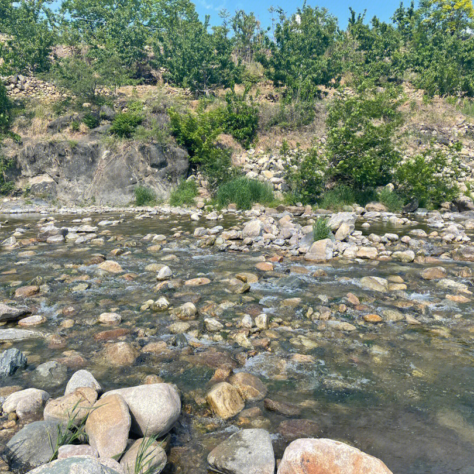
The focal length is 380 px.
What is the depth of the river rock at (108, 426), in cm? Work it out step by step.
Edge pixels: (116, 394), (116, 459)
True span ≈ 37.6 cm
Span in the image = 459 − 394 = 65 px
Distance = focal length × true span / span in the image = 380 × 37.6 / 65 = 219.8 cm
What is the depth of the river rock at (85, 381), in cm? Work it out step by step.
Edge pixels: (64, 391), (101, 388)
True span ≈ 26.1 cm
Span in the image = √((101 − 64)² + (391 − 388)²) = 37 px
Distance = focal length × true span / span in the image = 380 × 26.1 / 37 = 268.1 cm
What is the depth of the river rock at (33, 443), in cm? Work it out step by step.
Edge pixels: (6, 446), (57, 446)
True span ≈ 27.4 cm
Span in the image = 57 − 6 = 51 px
Distance = focal length × true span / span in the image = 380 × 27.4 / 51 = 204.2 cm
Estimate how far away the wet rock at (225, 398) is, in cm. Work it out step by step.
Edge pixels: (215, 384), (233, 416)
True span ≈ 25.6 cm
Span in the image = √((233 − 215)² + (416 − 384)²) = 37 px
Distance = focal length × true span / span in the image = 380 × 25.6 / 37 = 262.9 cm
